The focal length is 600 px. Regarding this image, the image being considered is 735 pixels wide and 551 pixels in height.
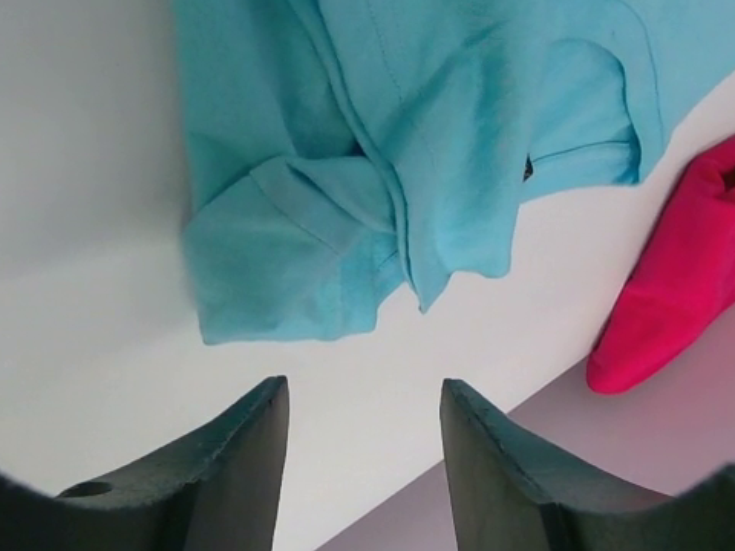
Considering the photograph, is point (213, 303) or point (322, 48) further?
point (213, 303)

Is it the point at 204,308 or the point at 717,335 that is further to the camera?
the point at 717,335

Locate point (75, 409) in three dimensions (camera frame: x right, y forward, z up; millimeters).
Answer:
(-101, 212, -46)

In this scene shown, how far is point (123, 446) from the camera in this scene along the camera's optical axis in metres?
0.237

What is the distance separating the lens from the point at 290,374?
0.876 feet

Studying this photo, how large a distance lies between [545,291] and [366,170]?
0.702ft

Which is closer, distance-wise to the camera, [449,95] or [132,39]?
[132,39]

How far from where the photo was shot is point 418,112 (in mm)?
178

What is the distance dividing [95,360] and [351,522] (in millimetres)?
278

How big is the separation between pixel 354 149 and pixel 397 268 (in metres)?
0.076

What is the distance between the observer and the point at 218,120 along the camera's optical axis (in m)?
0.157

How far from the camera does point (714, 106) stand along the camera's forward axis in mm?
341

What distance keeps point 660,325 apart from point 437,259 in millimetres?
261

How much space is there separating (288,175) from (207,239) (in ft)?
0.097

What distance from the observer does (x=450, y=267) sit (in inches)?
9.94

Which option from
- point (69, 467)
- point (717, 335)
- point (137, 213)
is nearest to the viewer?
point (137, 213)

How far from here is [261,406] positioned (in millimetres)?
122

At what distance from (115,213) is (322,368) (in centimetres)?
13.0

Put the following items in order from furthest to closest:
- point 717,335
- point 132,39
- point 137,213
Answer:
point 717,335 > point 137,213 > point 132,39

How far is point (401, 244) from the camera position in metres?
0.207

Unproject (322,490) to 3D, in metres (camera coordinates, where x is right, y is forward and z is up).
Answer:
(-0.028, 0.364, -0.127)

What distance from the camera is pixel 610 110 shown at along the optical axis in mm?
274

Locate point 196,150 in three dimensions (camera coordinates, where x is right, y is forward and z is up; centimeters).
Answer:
(-4.5, 16.2, 3.2)
